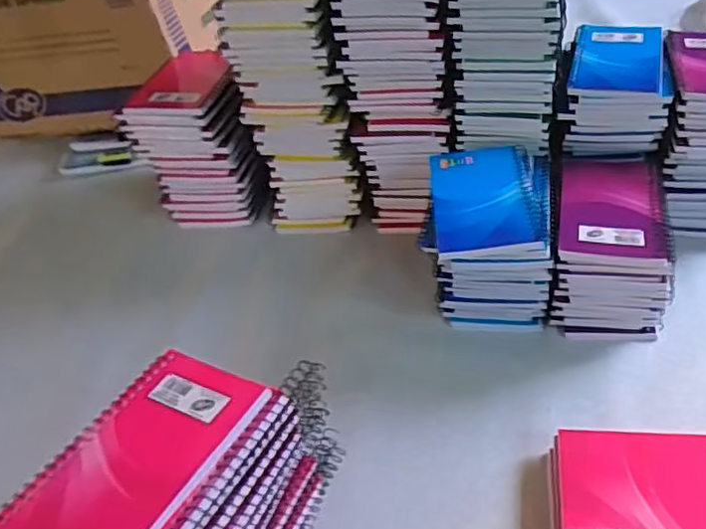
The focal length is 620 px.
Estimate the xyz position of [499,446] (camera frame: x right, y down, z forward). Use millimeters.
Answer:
(113, 140, 468)

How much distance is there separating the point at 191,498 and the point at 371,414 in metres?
0.182

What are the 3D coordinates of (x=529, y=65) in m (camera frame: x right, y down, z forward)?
(0.155, -0.175, 0.515)

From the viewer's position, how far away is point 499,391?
0.506 metres

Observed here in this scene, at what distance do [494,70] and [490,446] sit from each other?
0.318 metres

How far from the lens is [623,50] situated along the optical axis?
0.556m

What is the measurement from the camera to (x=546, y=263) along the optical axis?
0.473m

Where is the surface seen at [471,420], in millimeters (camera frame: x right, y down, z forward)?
(97, 125, 493)

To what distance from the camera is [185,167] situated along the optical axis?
2.346 feet

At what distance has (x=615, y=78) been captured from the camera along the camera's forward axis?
1.716 ft

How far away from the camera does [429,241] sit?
1.578 feet

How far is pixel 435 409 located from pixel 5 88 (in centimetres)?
67.8

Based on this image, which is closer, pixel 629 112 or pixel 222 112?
pixel 629 112

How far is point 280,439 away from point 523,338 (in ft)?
0.784

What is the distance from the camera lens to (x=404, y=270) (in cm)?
64.2

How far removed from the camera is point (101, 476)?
38.0 cm

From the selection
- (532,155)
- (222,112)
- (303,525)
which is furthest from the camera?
(222,112)

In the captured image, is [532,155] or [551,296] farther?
[532,155]

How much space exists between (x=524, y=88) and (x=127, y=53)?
50.4 centimetres

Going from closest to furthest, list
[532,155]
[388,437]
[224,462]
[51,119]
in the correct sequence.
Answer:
[224,462] < [388,437] < [532,155] < [51,119]

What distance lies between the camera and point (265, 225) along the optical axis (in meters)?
0.726

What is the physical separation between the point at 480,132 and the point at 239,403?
33.2 centimetres
